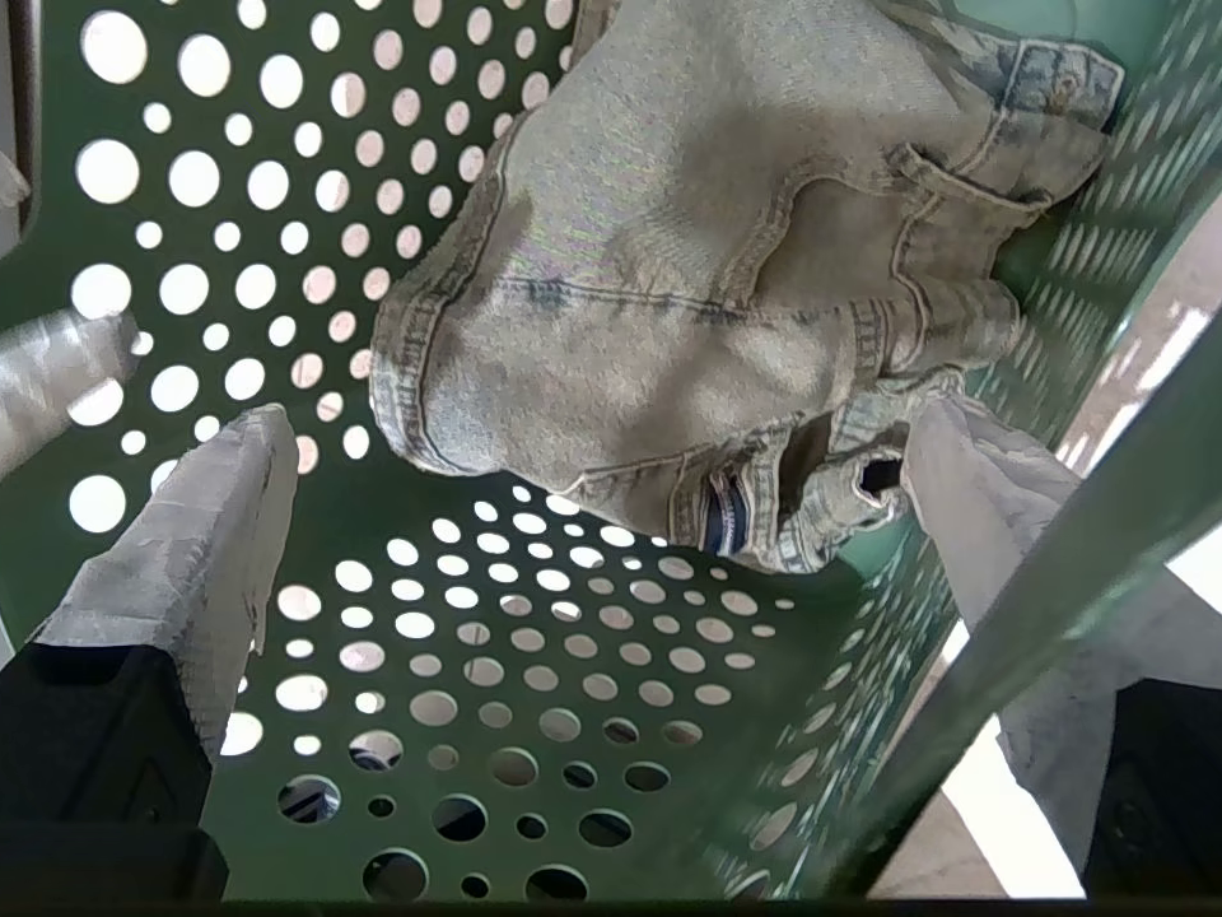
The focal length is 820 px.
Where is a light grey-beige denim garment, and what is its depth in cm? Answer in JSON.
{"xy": [686, 313], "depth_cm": 34.6}
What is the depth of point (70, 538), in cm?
30.0
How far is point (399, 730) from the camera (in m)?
0.277
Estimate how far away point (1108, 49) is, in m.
0.336
